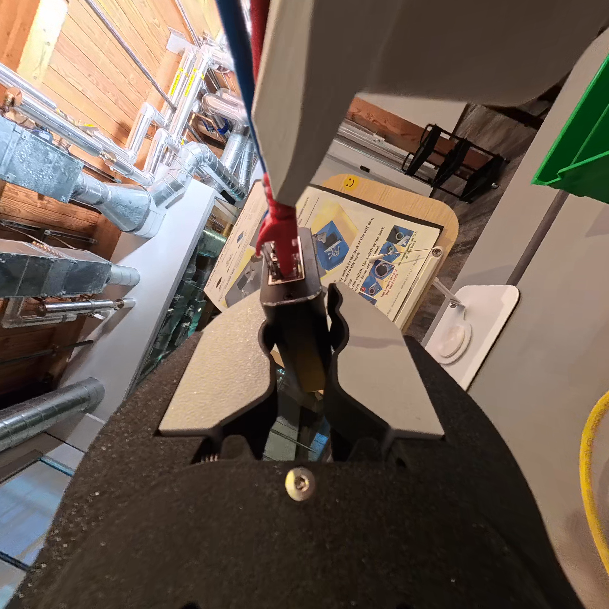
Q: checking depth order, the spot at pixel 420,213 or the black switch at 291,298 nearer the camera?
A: the black switch at 291,298
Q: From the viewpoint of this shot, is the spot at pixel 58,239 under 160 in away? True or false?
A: true
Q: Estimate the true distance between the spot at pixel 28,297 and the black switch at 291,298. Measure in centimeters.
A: approx. 276.0 cm
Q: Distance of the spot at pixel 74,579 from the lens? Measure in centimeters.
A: approx. 3.8 cm
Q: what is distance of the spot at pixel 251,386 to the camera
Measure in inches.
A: approx. 2.9 in
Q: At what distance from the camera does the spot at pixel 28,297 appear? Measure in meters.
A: approx. 1.915 m
